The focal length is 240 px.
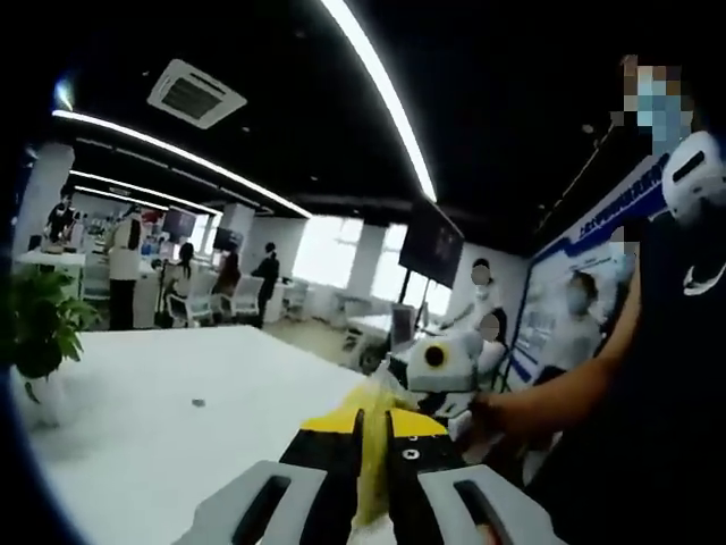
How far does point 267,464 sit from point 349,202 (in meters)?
4.748

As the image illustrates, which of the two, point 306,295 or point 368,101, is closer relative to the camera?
point 368,101

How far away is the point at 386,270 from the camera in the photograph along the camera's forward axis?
15.526 ft

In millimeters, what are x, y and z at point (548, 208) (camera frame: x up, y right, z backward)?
(1257, 2529, -2670)

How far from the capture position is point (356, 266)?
490.7 centimetres

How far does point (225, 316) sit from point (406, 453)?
10.666 feet

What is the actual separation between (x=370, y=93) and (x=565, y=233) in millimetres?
2749

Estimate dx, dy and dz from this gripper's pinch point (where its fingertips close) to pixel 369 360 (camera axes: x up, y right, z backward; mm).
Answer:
(-653, -61, -2379)

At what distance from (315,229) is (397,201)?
2118 mm

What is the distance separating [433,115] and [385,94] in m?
0.741

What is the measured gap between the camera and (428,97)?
1.509m

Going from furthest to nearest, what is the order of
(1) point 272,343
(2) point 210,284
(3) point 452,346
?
(2) point 210,284
(1) point 272,343
(3) point 452,346

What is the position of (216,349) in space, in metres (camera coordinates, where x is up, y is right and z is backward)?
(-0.226, -0.658, -0.818)

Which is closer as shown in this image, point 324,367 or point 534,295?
point 324,367

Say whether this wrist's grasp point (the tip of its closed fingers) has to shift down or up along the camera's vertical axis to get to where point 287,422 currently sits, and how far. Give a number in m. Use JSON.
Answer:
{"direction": "down", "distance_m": 0.290}

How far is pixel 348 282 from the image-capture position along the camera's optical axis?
4909 millimetres

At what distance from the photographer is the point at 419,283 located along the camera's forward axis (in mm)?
4250

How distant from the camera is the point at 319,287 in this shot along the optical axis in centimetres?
499.3

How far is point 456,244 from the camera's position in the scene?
1.332 meters

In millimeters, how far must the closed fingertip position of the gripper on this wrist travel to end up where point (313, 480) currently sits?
77

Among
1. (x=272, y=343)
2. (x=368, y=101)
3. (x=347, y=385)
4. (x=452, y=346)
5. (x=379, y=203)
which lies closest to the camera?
(x=452, y=346)

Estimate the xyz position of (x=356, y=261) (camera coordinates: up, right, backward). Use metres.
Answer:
(0.674, -0.380, -4.921)

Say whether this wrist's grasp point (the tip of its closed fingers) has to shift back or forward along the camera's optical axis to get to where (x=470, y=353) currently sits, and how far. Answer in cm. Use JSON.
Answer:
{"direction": "forward", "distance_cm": 12.8}

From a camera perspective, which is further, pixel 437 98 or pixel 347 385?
pixel 437 98

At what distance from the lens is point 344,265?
4977 millimetres

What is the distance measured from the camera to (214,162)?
106.99 inches

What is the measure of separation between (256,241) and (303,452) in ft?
21.398
